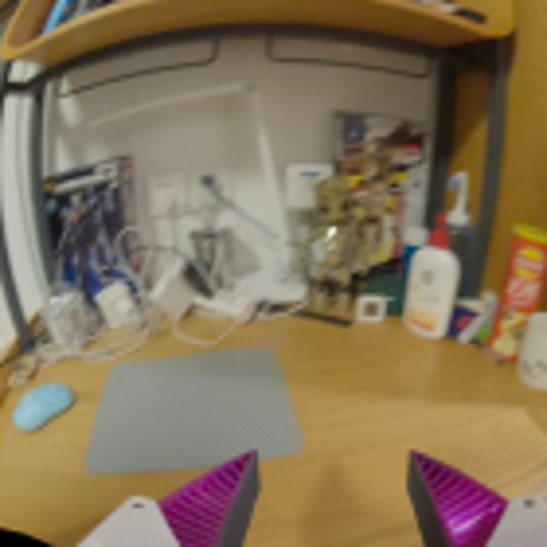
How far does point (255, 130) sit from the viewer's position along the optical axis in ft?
2.03

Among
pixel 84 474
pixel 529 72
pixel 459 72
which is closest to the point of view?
pixel 84 474

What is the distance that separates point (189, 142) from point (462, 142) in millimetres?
540

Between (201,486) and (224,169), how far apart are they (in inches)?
23.72

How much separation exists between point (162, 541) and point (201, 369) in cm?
39.1

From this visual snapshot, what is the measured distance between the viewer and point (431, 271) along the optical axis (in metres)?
0.47

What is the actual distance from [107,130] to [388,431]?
71.3 cm

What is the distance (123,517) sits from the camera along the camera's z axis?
0.265 ft

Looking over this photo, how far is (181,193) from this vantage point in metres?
0.65

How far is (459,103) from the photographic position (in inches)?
22.93

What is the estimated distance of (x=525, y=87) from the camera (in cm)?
40.2

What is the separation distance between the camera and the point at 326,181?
0.61 metres

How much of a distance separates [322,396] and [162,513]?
0.33 m

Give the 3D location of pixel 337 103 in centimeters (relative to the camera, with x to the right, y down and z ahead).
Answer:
(11.4, -34.6, 61.9)

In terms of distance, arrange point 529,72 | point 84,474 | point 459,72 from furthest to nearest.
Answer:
1. point 459,72
2. point 529,72
3. point 84,474

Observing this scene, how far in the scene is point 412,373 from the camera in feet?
1.40

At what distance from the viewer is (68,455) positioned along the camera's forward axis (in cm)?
30.0

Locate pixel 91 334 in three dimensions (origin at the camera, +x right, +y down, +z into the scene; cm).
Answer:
(-32.9, 9.3, 54.1)

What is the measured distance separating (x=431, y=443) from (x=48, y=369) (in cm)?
56.2

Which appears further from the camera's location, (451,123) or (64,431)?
(451,123)

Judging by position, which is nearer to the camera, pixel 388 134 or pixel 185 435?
pixel 185 435

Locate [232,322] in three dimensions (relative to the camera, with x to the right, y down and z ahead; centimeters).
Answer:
(-7.0, 8.0, 57.0)

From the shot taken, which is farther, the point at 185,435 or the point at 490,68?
the point at 490,68
